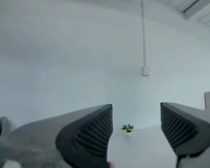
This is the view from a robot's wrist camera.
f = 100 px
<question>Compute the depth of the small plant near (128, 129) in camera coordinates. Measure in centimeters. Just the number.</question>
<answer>76.4</answer>
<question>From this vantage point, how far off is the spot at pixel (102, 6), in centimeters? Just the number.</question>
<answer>86.7</answer>
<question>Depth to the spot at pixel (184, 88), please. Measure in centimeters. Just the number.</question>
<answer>95.3</answer>
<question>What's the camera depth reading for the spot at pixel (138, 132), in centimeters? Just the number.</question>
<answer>82.4</answer>
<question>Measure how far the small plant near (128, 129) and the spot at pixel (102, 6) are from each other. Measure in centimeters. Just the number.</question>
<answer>127.1</answer>
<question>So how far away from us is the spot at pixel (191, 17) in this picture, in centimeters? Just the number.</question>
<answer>89.8</answer>
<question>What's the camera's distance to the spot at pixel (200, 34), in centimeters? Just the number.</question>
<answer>106.1</answer>
